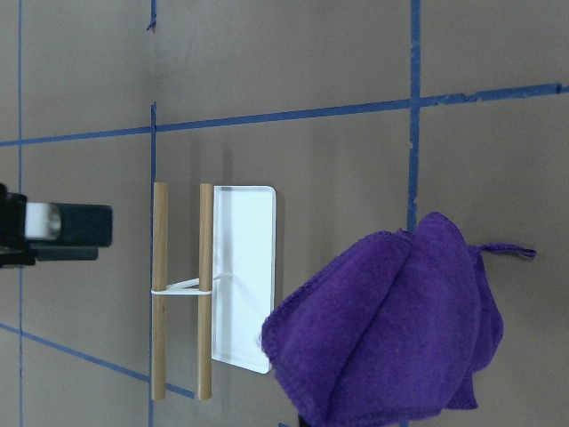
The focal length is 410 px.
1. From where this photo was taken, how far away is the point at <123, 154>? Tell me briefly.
The camera sees the point at <123, 154> at a depth of 68.5 centimetres.
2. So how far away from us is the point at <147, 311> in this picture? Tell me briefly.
The camera sees the point at <147, 311> at a depth of 66.5 centimetres.
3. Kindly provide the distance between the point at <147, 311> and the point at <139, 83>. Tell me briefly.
distance from the point at <147, 311> to the point at <139, 83> is roughly 36.9 centimetres
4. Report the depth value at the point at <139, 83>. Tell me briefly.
Seen from the camera, the point at <139, 83> lies at a depth of 66.1 centimetres.
